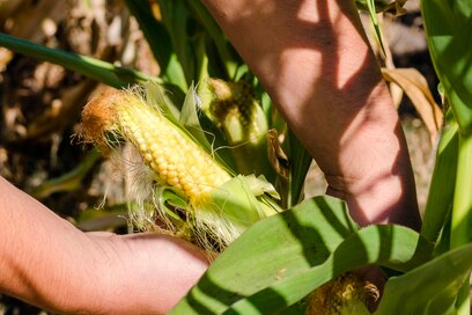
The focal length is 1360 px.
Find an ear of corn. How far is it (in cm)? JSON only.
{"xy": [177, 170], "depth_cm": 127.4}
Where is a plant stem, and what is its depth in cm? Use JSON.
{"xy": [459, 240], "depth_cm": 115.1}
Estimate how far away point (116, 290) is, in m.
1.248
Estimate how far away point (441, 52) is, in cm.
105.6
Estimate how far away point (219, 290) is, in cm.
106.6
